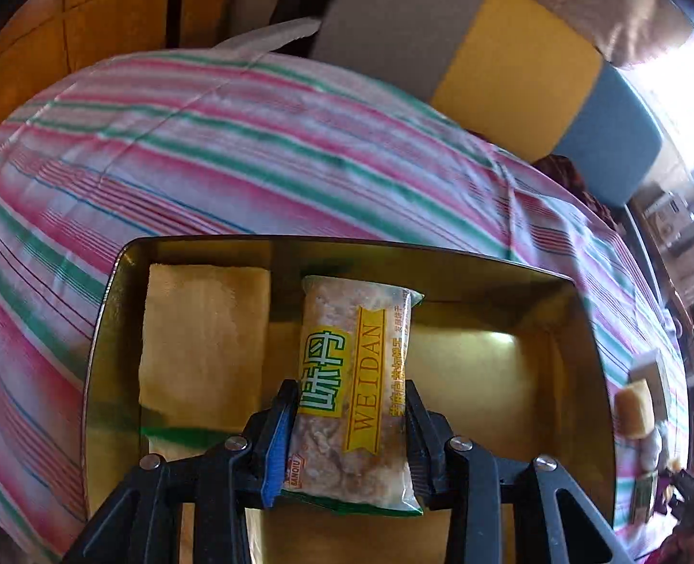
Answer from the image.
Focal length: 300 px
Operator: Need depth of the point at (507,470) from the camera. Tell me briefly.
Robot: 6 centimeters or so.
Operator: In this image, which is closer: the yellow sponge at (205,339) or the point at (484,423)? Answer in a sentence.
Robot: That's the yellow sponge at (205,339).
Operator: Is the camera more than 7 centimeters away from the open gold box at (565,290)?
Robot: Yep
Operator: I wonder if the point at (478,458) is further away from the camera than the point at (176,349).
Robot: Nope
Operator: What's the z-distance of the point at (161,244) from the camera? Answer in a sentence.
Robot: I'd estimate 11 centimeters.
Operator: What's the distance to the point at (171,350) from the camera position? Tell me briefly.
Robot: Estimated at 10 centimeters.
